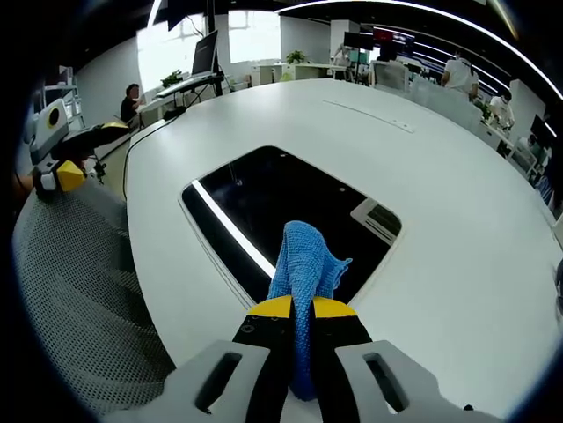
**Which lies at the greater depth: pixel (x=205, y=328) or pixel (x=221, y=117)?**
Pixel (x=221, y=117).

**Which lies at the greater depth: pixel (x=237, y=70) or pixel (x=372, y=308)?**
Pixel (x=237, y=70).

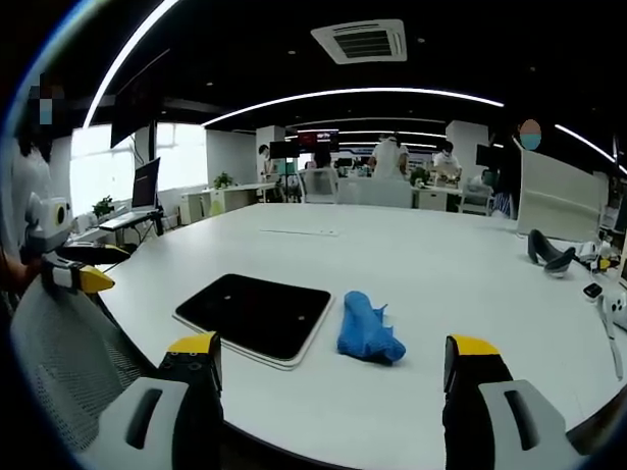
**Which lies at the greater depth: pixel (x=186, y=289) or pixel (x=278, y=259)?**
Pixel (x=278, y=259).

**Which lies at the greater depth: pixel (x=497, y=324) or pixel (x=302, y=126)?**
Pixel (x=302, y=126).

